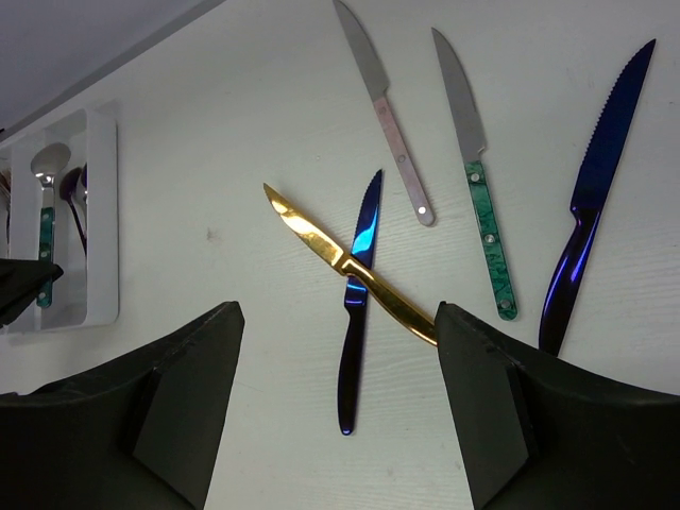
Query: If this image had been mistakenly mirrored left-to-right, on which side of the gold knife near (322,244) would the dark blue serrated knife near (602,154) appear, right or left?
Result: Left.
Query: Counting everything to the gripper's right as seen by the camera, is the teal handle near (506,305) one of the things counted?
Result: Yes.
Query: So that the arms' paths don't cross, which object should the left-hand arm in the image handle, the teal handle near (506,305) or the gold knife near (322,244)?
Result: The gold knife.
